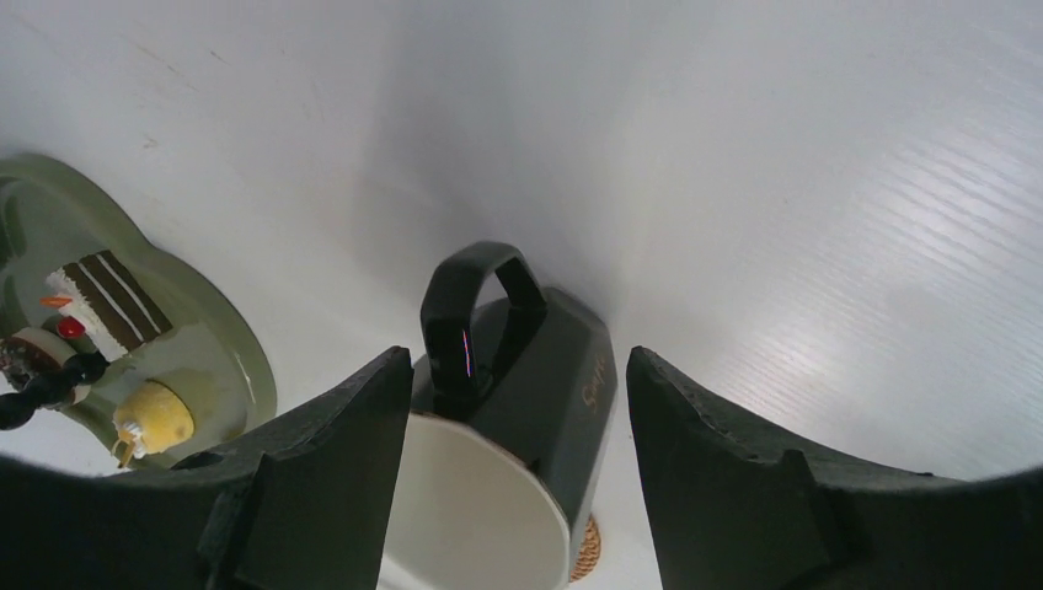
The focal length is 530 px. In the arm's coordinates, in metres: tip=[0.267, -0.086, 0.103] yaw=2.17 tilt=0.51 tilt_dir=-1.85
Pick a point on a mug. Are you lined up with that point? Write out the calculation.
Mug: pixel (515, 381)
Spot straight below the gripper: (596, 233)
Error right in the image: about -0.005 m
Error up in the image: about -0.018 m
Image right, in the arm's axes = (cos(yaw), sin(yaw)) = (cos(2.17), sin(2.17)) = (-0.564, 0.826)
Image up, in the arm's axes = (-sin(yaw), cos(yaw)) = (-0.826, -0.564)
Move = error right * image right + error up * image up = -0.005 * (-0.564, 0.826) + (-0.018) * (-0.826, -0.564) = (0.018, 0.006) m
Target = tip + move = (0.267, -0.086) + (0.018, 0.006) = (0.285, -0.080) m
Length of the move = sqrt(0.018^2 + 0.006^2) = 0.019 m
Lined up (within 0.02 m)? 0.019 < 0.02, so yes
